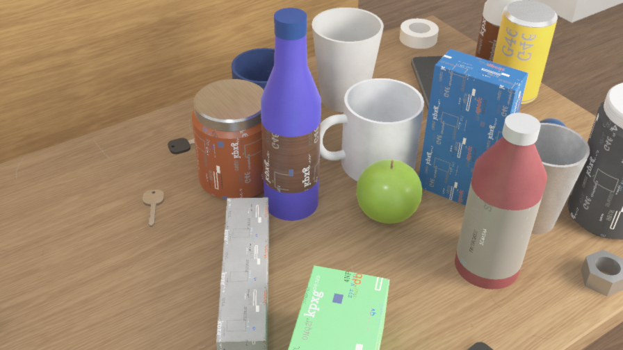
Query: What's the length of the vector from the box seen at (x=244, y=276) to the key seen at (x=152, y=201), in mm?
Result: 183 mm.
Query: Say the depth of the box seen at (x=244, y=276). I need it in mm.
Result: 676 mm.
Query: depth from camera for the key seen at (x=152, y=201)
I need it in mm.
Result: 804 mm.
